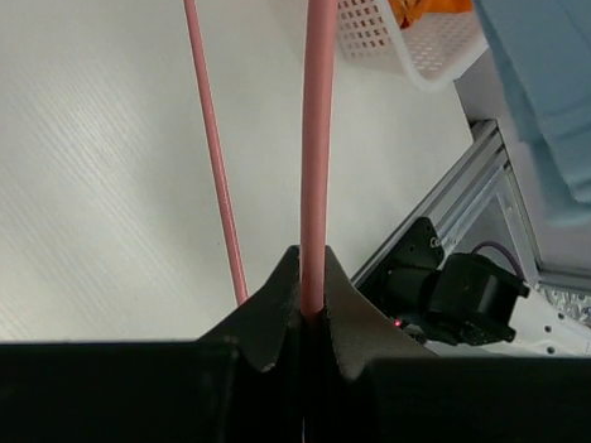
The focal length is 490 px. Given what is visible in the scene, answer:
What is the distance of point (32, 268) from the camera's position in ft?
1.142

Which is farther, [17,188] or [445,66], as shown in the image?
[445,66]

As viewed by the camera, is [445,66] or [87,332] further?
[445,66]

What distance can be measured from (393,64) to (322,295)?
39.3 cm

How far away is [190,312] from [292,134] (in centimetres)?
19.2

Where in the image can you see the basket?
(408, 30)

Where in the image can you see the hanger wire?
(315,119)

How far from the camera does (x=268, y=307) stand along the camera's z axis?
99mm

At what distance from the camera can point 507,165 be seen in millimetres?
735

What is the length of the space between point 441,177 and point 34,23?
48.6cm

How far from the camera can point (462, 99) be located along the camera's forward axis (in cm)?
71.6

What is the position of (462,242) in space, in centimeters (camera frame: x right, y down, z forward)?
(23.3, 2.9, 68.4)

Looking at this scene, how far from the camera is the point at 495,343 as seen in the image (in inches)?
18.04

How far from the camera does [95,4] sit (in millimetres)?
356

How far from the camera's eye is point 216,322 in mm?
445

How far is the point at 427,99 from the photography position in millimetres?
607

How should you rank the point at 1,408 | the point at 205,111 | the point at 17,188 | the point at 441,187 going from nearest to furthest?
the point at 1,408 → the point at 17,188 → the point at 205,111 → the point at 441,187

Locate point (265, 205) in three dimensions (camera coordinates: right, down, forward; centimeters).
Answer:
(-2.8, -1.6, 46.8)

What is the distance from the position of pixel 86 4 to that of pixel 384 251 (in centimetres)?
39.2
